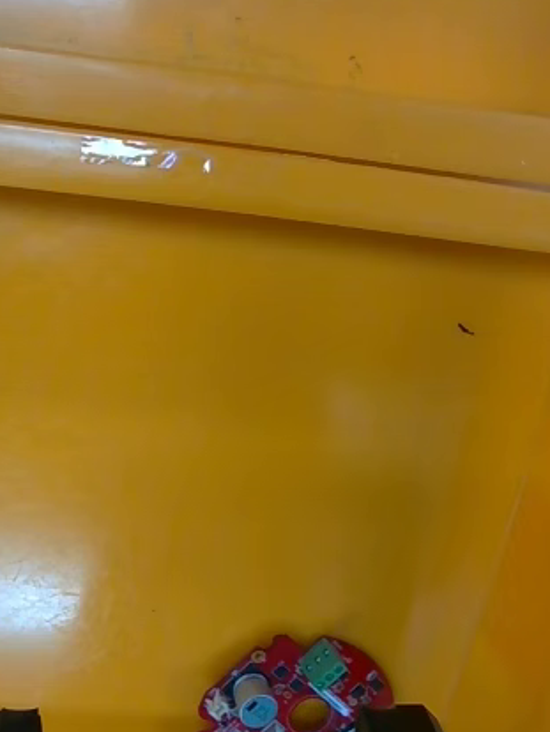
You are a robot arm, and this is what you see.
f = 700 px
Distance from the spot at <152, 423> to the spot at <241, 471>? Use cm. Roughly 3.9 cm.
The spot at <156, 405> — depth? Use cm. 25.3 cm from the camera.
depth of the spot at <260, 327>
Use cm. The camera is 25.0 cm from the spot at <260, 327>.
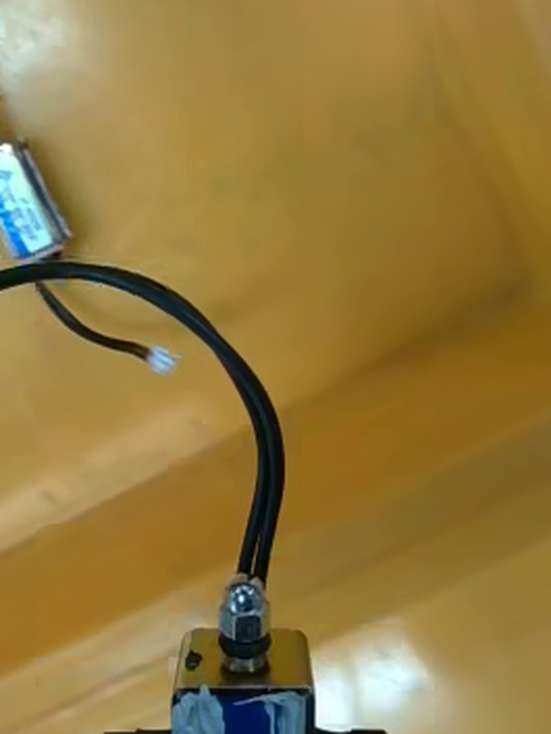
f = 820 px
Distance from the spot at <317, 510> to the spot at <418, 53>? Use cm. Roughly 12.4 cm.
The spot at <371, 156> — depth? Use cm. 22.9 cm from the camera.
depth of the spot at <418, 53>
Use cm. The camera is 22.0 cm from the spot at <418, 53>.
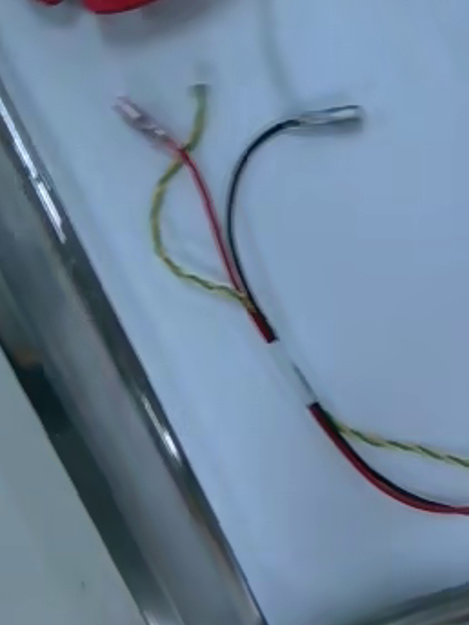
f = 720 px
Distance from the spot at <368, 555> to the spot at <75, 351>? Use cm. Roughly 11.4 cm.
The spot at <84, 155> — depth? Use cm. 22.3 cm from the camera.
depth of the spot at <117, 42>
Use cm. The camera is 21.4 cm from the spot at <117, 42>.
